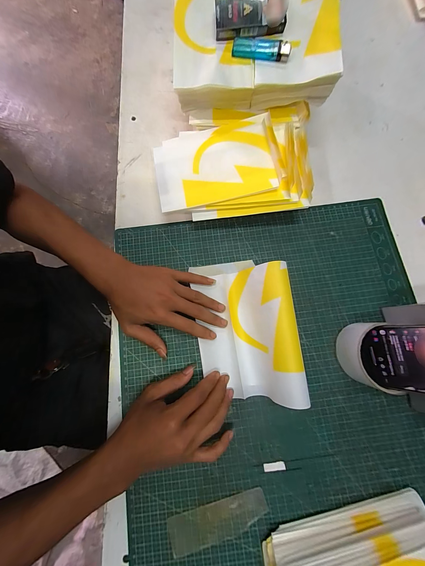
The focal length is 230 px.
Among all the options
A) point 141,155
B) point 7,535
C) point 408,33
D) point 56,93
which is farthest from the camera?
point 56,93

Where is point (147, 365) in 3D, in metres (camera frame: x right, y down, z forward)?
(-0.097, 0.117, 0.328)

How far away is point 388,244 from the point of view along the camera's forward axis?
0.394 meters

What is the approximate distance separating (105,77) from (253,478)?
5.994ft

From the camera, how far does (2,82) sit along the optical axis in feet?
3.846

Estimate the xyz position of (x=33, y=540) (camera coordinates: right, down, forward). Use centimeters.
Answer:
(-18.8, 26.5, 24.1)

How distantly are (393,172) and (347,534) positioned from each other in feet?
1.727

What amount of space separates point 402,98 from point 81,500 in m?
0.817

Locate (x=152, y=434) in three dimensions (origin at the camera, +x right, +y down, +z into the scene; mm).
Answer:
(-69, 165, 258)

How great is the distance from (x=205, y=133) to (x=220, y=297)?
267 mm

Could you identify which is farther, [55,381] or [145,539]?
[55,381]

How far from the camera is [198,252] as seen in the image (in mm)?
361

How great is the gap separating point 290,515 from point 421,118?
69.4cm

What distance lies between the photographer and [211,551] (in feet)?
0.996

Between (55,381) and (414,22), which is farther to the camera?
(414,22)

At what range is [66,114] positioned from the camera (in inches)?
45.27

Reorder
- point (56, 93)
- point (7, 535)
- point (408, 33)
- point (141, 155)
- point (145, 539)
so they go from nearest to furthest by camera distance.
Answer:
point (7, 535)
point (145, 539)
point (141, 155)
point (408, 33)
point (56, 93)

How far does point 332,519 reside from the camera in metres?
0.313

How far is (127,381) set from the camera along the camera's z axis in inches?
12.65

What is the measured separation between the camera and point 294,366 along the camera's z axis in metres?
0.288

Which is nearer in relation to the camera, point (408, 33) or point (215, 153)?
point (215, 153)

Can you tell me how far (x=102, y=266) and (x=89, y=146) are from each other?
3.944ft

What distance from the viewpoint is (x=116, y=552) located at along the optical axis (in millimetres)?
295
